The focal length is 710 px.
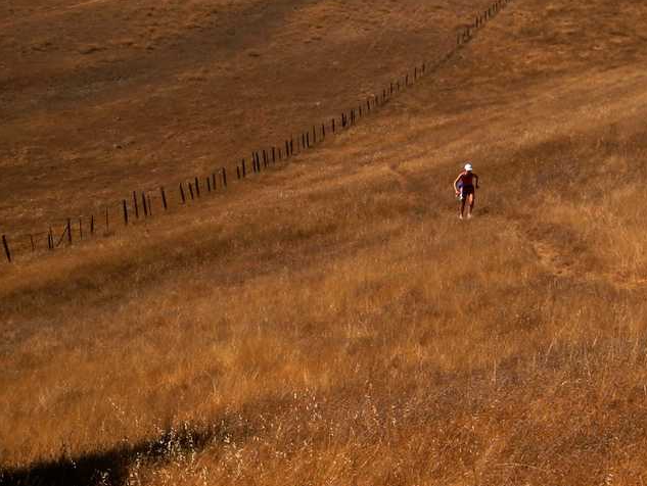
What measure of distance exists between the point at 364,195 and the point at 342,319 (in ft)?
42.8

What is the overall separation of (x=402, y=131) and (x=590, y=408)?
117 ft

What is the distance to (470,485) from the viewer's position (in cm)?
516

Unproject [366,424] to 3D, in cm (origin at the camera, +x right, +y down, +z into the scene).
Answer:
(37, 158, 627)

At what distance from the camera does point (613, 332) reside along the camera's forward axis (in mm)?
9931

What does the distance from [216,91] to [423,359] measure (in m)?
44.6

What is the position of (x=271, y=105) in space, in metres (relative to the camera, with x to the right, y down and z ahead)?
(-3.57, -9.41, 48.47)

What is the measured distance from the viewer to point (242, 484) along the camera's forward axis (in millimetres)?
5364

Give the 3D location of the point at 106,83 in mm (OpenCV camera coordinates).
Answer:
(-16404, -12113, 53589)

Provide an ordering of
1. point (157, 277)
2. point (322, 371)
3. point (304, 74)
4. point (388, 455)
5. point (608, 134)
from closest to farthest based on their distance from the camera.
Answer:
1. point (388, 455)
2. point (322, 371)
3. point (157, 277)
4. point (608, 134)
5. point (304, 74)

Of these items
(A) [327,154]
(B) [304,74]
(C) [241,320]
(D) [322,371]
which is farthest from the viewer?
(B) [304,74]

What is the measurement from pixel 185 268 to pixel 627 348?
15.5m

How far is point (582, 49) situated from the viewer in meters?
57.3

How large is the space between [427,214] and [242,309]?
9665mm

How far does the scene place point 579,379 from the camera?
6931mm

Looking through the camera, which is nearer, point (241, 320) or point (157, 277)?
point (241, 320)

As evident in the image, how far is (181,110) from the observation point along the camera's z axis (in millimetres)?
47776

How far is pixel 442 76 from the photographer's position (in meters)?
53.2

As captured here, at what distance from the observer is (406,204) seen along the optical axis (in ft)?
80.4

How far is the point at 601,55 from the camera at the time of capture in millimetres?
55386

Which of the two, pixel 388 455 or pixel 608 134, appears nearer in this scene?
pixel 388 455

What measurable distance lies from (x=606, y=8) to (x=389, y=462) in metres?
72.6
